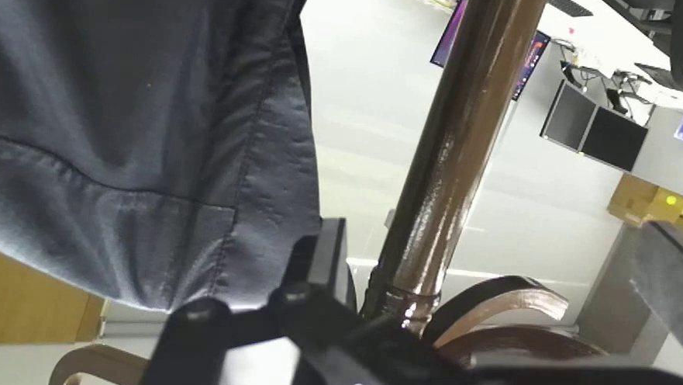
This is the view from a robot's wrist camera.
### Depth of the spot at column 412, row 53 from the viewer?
267.3cm

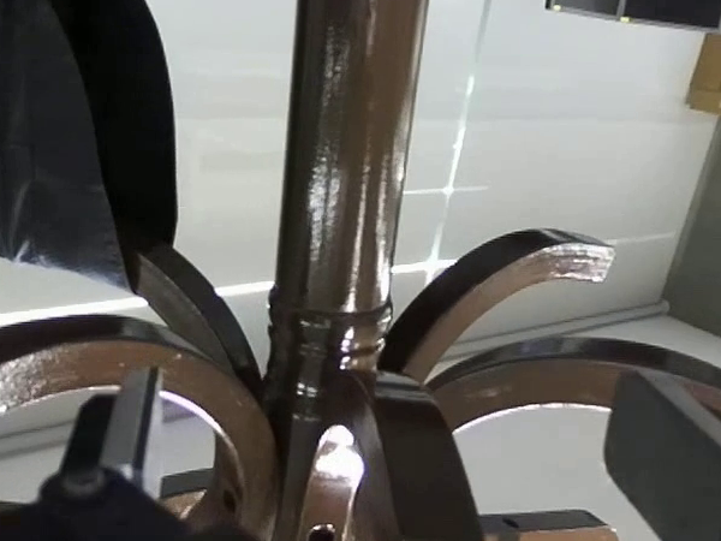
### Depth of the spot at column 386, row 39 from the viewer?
24.6cm

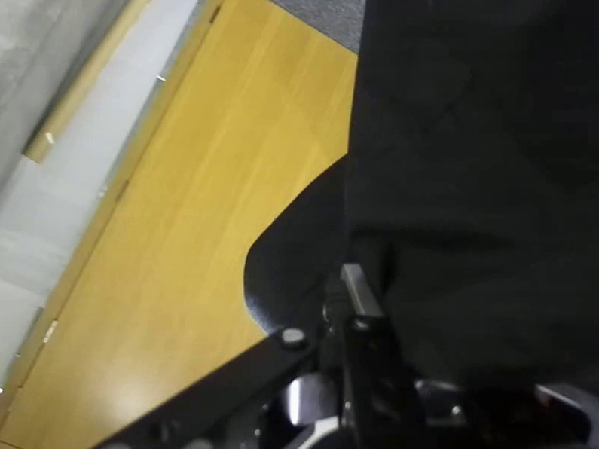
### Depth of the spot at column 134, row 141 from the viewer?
228.0cm

